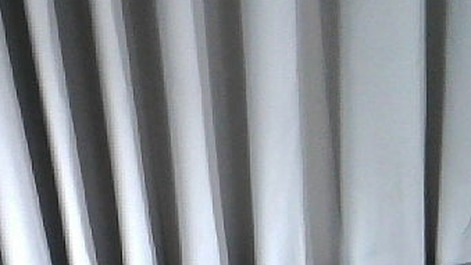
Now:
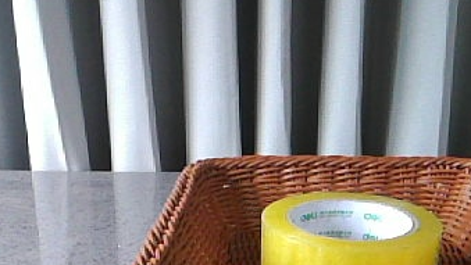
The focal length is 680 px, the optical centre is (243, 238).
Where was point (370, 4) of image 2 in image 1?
[150, 183]
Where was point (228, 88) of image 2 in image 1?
[42, 263]
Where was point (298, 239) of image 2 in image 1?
out of view
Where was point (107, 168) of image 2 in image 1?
out of view
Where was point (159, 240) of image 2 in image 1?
out of view
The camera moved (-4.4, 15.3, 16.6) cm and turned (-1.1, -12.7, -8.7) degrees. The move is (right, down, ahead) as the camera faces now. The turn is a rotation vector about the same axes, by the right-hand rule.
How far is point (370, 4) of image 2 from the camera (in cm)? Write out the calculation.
Match in image 1: (150, 183)
Lens distortion: small
With the camera's turn undone = (150, 183) rotated by (1.1, 12.7, 8.7) degrees = (311, 168)
Shift in y = 168 − 4 = 164 px
Pixels from centre = 168 − 238 = -70 px
Depth = (focal length × move down − pixels from centre × move ahead) / shift = (680 × 15.3 − (-70) × 16.6) / 164 = (10404 − (-1162)) / 164 = 11566 / 164 = 70.5 cm
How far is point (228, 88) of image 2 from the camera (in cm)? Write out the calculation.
Match in image 1: (42, 263)
Lens distortion: small
With the camera's turn undone = (42, 263) rotated by (1.1, 12.7, 8.7) degrees = (197, 231)
Shift in y = 231 − 88 = 143 px
Pixels from centre = 231 − 238 = -7 px
Depth = (focal length × move down − pixels from centre × move ahead) / shift = (680 × 15.3 − (-7) × 16.6) / 143 = (10404 − (-116.2)) / 143 = 10520.2 / 143 = 73.6 cm
